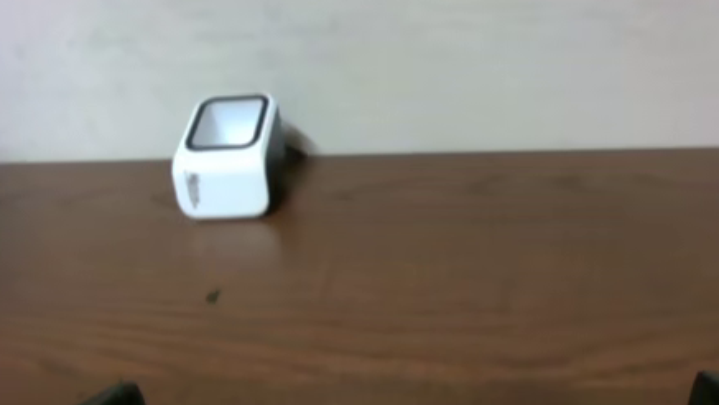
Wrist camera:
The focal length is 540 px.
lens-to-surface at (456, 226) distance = 46.4 cm
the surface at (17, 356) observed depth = 37.9 cm
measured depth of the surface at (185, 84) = 63.1 cm
